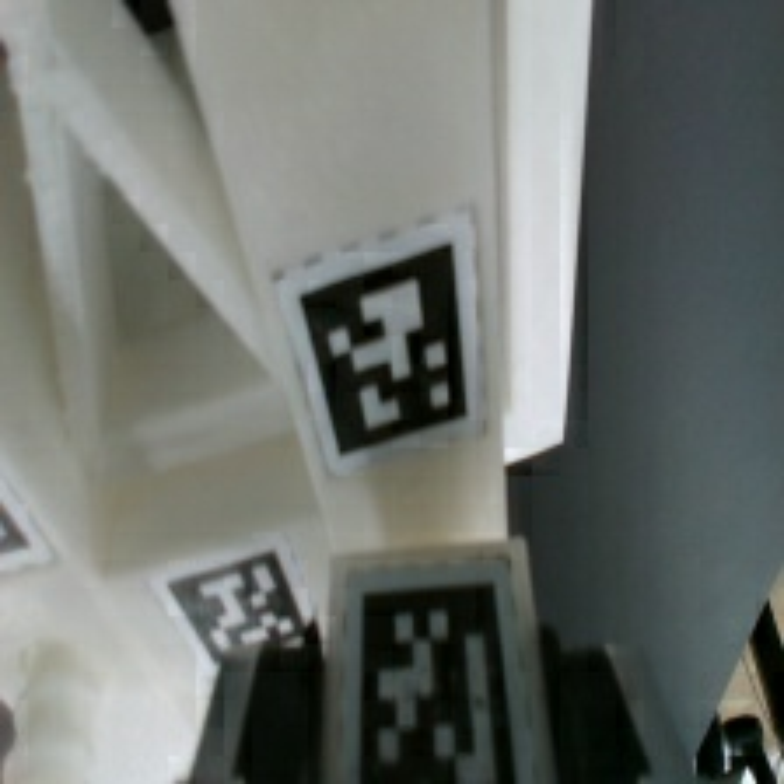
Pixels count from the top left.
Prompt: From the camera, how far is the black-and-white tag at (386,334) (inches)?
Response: Maybe 2.9 inches.

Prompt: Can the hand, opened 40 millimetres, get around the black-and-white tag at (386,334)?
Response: yes

